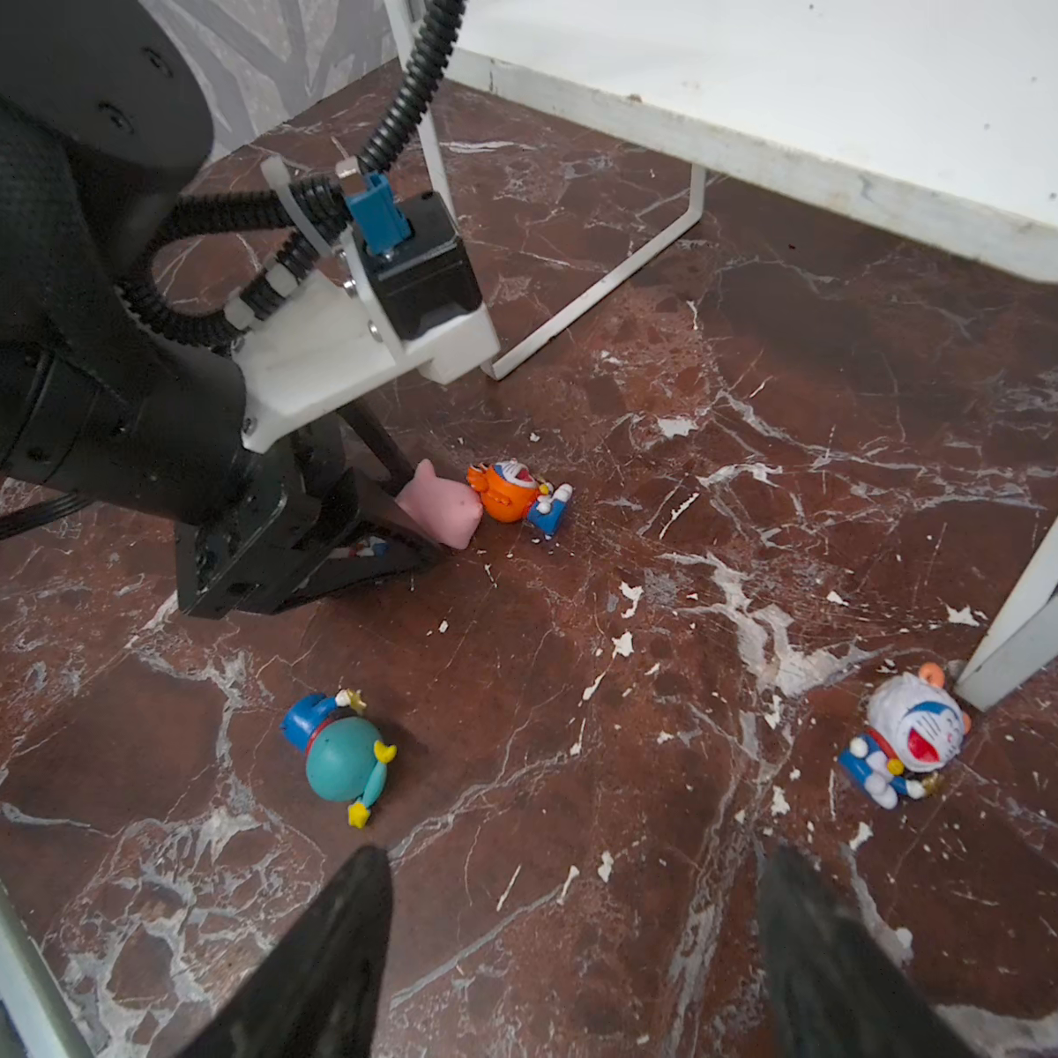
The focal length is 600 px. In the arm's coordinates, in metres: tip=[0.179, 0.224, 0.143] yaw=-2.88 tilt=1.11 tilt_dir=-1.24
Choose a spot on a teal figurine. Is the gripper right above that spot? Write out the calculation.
Teal figurine: pixel (345, 747)
Spot straight below the gripper: (616, 942)
Gap right in the picture ≈ -0.098 m
Gap up in the picture ≈ 0.059 m
Picture right, in the arm's axes = (cos(yaw), sin(yaw)) = (cos(-2.88), sin(-2.88)) = (-0.966, -0.259)
Picture up, in the arm's axes = (-sin(yaw), cos(yaw)) = (0.259, -0.966)
Move = gap right × picture right + gap up × picture up = -0.098 × (-0.966, -0.259) + 0.059 × (0.259, -0.966) = (0.110, -0.032) m
Target = tip + move = (0.179, 0.224) + (0.110, -0.032) = (0.289, 0.192) m
Distance to move = √(0.110² + (-0.032)²) = 0.115 m
Lined up (within 0.02 m)? 0.115 ≥ 0.02, so no
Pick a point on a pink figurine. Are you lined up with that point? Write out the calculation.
Pink figurine: pixel (439, 501)
Spot straight below the gripper: (616, 942)
Gap right in the picture ≈ -0.075 m
Gap up in the picture ≈ 0.169 m
Picture right, in the arm's axes = (cos(yaw), sin(yaw)) = (cos(-2.88), sin(-2.88)) = (-0.966, -0.259)
Picture up, in the arm's axes = (-sin(yaw), cos(yaw)) = (0.259, -0.966)
Move = gap right × picture right + gap up × picture up = -0.075 × (-0.966, -0.259) + 0.169 × (0.259, -0.966) = (0.116, -0.144) m
Target = tip + move = (0.179, 0.224) + (0.116, -0.144) = (0.295, 0.080) m
Distance to move = √(0.116² + (-0.144)²) = 0.185 m
Lined up (within 0.02 m)? 0.185 ≥ 0.02, so no
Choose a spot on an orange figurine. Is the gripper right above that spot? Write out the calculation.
Orange figurine: pixel (503, 482)
Spot straight below the gripper: (616, 942)
Gap right in the picture ≈ -0.041 m
Gap up in the picture ≈ 0.171 m
Picture right, in the arm's axes = (cos(yaw), sin(yaw)) = (cos(-2.88), sin(-2.88)) = (-0.966, -0.259)
Picture up, in the arm's axes = (-sin(yaw), cos(yaw)) = (0.259, -0.966)
Move = gap right × picture right + gap up × picture up = -0.041 × (-0.966, -0.259) + 0.171 × (0.259, -0.966) = (0.084, -0.155) m
Target = tip + move = (0.179, 0.224) + (0.084, -0.155) = (0.263, 0.069) m
Distance to move = √(0.084² + (-0.155)²) = 0.176 m
Lined up (within 0.02 m)? 0.176 ≥ 0.02, so no
